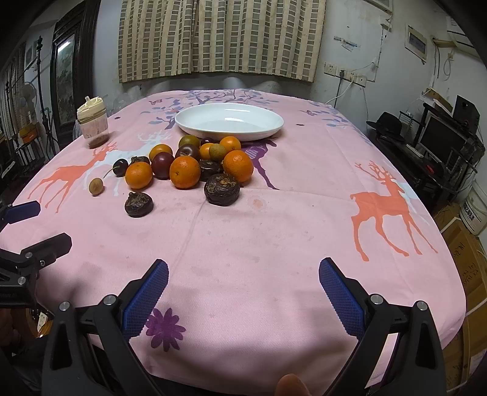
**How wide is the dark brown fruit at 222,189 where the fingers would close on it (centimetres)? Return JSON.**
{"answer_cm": 4.2}

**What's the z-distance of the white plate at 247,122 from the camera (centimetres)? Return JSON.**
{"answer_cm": 44.2}

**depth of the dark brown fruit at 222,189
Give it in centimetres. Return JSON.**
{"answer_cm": 21.9}

